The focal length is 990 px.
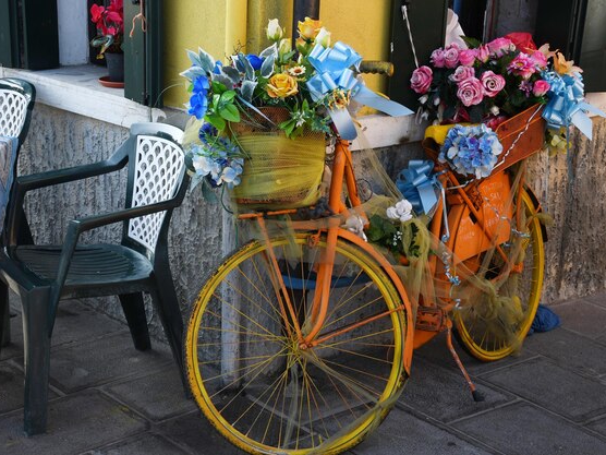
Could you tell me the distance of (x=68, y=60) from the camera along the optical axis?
5.47 m

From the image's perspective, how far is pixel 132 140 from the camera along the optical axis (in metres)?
4.19

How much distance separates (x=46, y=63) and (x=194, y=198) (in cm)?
150

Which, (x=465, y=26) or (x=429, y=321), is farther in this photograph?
(x=465, y=26)

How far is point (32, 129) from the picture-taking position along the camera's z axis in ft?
17.3

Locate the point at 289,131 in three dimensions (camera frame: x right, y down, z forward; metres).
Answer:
(-0.05, -0.32, 3.31)

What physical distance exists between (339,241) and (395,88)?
1006 millimetres

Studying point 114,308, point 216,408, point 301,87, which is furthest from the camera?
point 114,308

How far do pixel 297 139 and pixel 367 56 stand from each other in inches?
40.0

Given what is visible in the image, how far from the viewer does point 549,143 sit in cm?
445

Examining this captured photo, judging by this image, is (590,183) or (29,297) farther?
(590,183)

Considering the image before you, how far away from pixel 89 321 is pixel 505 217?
211cm

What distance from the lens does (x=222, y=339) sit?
13.9 feet

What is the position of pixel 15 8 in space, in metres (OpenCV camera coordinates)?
(-1.49, -1.14, 5.12)

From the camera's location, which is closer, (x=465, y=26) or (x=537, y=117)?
(x=537, y=117)

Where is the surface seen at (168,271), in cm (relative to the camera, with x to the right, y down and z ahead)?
(-55, 18, 400)

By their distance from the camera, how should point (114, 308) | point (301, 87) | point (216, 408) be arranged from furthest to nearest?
point (114, 308) → point (216, 408) → point (301, 87)

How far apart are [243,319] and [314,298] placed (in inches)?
23.8

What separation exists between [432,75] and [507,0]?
3.80ft

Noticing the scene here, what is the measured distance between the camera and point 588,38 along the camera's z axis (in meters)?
4.89

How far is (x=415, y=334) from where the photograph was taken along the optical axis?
410 centimetres

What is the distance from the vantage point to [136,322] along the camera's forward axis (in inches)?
177

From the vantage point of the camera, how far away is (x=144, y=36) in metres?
4.26
